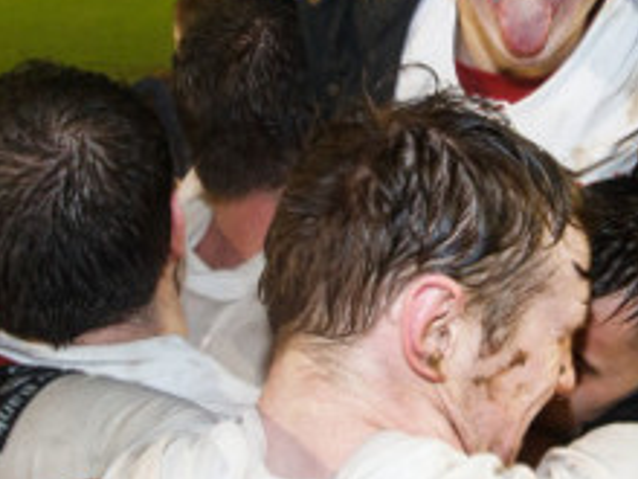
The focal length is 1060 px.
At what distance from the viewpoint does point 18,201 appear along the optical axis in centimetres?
193

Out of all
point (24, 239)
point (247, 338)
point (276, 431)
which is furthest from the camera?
point (247, 338)

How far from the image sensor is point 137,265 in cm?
195

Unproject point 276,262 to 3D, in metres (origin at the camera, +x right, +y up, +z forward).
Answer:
(-0.06, -0.03, 1.55)

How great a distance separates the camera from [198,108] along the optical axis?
301 cm

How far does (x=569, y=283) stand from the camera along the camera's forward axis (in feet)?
5.08

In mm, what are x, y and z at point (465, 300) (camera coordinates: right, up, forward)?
(199, -83, 1461)

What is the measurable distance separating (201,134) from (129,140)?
38.9 inches

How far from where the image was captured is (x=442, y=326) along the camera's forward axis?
1455 mm

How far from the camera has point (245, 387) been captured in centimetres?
204

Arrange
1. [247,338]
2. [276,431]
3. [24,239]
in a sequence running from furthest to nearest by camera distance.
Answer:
[247,338]
[24,239]
[276,431]

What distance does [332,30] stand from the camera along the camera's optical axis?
2998 millimetres

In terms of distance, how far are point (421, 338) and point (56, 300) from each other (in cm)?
78

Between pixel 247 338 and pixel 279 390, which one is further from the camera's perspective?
pixel 247 338

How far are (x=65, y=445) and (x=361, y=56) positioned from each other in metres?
1.76

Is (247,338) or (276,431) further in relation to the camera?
(247,338)

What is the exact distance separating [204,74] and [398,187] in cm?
164

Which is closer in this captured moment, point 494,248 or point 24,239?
point 494,248

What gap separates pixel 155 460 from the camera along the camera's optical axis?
138 centimetres

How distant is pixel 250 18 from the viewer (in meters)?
3.13

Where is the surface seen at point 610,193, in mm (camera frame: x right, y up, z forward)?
(636, 103, 2360)

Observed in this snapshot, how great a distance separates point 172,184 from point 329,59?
3.26ft

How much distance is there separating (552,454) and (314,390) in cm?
31
